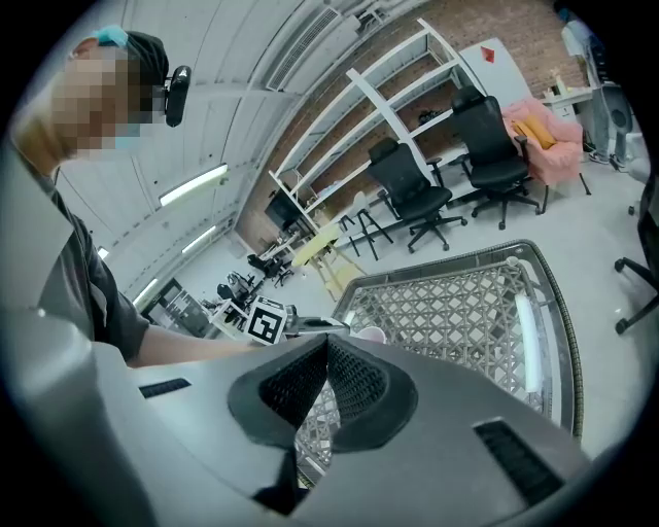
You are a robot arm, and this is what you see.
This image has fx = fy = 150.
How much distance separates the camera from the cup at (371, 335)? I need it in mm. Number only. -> 310
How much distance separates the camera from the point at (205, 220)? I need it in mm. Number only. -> 3779
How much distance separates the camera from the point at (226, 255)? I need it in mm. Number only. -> 5097
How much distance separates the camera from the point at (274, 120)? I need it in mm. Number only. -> 2344
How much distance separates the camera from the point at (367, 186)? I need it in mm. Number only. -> 2449
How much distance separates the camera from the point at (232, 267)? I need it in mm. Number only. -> 5059
